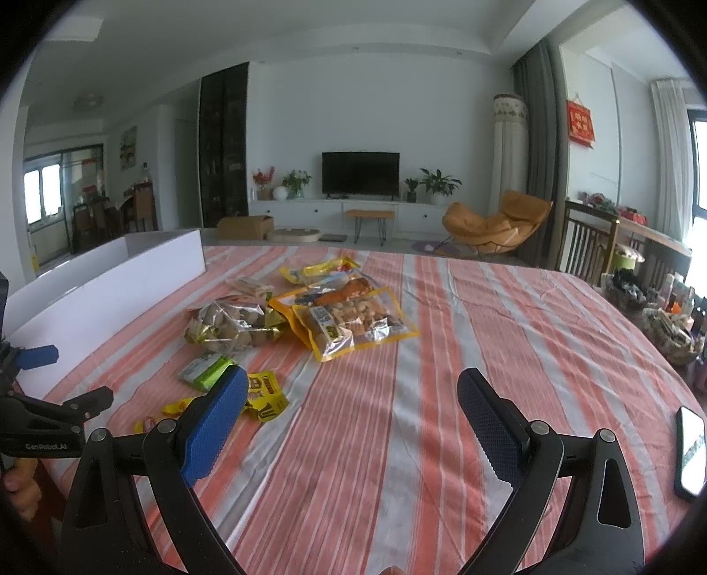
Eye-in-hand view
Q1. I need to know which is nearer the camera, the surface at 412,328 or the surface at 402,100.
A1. The surface at 412,328

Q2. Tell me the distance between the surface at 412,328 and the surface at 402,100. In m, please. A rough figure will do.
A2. Approx. 2.9 m

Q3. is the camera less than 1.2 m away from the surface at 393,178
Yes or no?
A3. No

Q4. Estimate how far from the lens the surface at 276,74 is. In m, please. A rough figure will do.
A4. Approx. 2.4 m

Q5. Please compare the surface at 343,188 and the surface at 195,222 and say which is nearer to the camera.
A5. The surface at 343,188

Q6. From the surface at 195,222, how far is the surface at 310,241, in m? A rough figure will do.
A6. Approx. 2.2 m

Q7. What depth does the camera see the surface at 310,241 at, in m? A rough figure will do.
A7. Approx. 2.7 m

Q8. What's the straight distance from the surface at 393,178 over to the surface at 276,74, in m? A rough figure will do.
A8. Approx. 2.0 m

